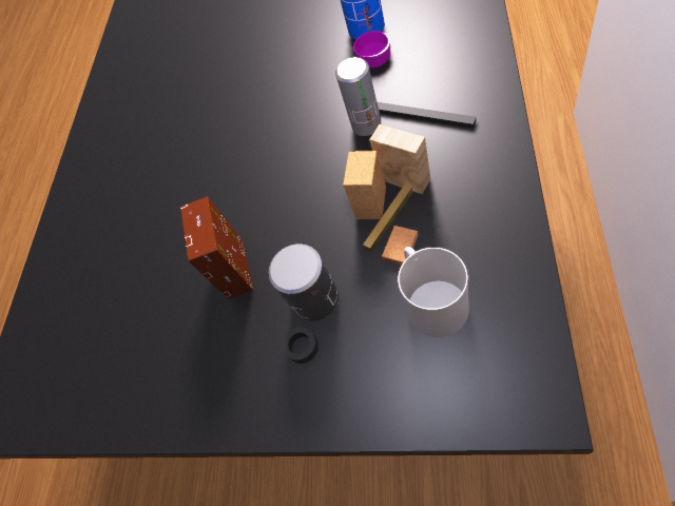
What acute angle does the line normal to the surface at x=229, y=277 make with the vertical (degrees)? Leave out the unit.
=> 90
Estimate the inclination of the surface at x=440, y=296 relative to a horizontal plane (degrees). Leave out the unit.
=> 0
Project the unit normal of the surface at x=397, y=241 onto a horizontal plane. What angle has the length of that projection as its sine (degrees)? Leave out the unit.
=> 0
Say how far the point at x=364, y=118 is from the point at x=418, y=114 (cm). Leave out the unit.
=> 9.9
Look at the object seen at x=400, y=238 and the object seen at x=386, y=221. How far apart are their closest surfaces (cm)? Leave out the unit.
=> 1.2
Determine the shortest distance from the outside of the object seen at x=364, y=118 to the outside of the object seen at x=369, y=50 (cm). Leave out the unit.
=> 11.4
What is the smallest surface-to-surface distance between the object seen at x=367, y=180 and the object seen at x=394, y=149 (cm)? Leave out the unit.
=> 0.9
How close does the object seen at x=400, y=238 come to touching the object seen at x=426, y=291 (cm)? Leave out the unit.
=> 2.3
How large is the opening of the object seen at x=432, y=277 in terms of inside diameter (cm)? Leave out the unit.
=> 8.3
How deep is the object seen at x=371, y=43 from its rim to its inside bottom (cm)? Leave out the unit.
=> 2.5
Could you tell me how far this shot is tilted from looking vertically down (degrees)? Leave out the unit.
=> 31
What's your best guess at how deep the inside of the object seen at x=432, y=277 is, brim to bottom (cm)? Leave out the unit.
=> 10.0
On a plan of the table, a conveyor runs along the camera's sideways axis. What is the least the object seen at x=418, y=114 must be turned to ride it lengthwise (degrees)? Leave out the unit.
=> 23
